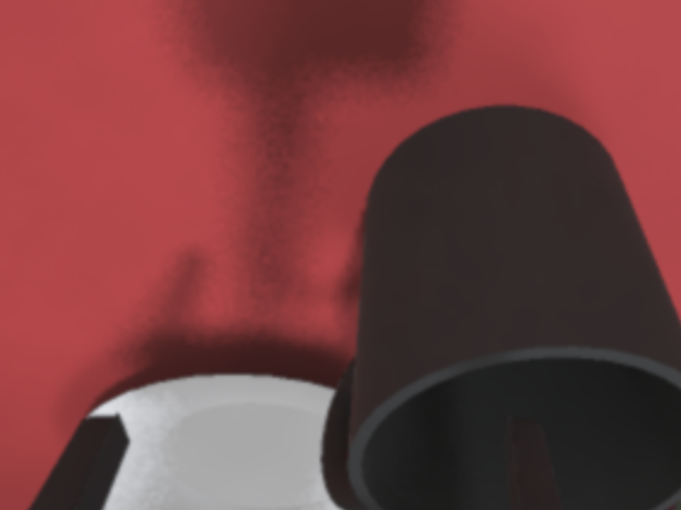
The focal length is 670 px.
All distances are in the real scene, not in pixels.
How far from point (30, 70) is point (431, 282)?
12.6cm

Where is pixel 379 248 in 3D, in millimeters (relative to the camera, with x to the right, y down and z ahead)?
(10, -2, 176)

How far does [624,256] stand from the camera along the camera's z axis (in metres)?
0.15

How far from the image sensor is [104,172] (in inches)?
8.47

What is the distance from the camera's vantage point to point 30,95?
19.9 centimetres

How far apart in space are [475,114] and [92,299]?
0.15 meters

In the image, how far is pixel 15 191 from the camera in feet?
0.73

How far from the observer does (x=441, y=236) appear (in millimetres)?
155

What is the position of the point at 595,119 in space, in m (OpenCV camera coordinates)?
(0.075, -0.040, 0.187)

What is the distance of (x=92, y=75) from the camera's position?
19.3 centimetres

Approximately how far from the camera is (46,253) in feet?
0.79

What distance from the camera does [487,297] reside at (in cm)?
13.5
